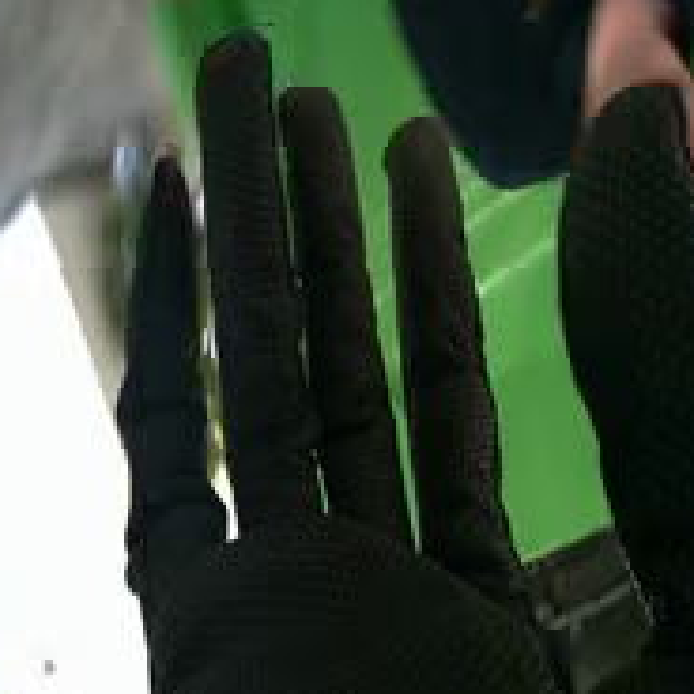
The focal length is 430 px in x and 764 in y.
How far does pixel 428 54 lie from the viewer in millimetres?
599

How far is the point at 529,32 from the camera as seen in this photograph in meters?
0.552

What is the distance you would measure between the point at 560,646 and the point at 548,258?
1816 mm

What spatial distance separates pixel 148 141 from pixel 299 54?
1.895 metres

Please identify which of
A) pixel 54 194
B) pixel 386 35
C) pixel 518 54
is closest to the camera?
pixel 518 54

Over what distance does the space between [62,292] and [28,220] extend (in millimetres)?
293

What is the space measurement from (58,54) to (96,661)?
228.0 centimetres

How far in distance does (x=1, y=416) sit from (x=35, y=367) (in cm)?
33.4

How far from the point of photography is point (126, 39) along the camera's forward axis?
1.774 m

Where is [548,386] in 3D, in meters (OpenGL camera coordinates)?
(0.567, -0.062, -1.219)

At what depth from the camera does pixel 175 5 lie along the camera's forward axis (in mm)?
1207

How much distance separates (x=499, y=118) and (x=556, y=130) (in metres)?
0.074

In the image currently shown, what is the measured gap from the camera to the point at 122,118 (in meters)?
2.224

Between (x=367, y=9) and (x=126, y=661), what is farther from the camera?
(x=126, y=661)

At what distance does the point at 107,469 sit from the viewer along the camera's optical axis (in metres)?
2.588

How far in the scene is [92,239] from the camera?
262.2cm

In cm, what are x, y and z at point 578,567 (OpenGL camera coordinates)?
(136.2, -73.0, -256.3)

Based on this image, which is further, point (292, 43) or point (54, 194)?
point (54, 194)

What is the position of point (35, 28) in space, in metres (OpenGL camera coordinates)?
(-1.097, 0.632, -1.432)

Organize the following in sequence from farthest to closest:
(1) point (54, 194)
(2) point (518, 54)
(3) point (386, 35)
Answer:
(1) point (54, 194) → (3) point (386, 35) → (2) point (518, 54)

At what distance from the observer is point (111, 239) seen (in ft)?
9.003

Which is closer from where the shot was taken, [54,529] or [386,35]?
[386,35]

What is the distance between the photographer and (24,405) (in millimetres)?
2571
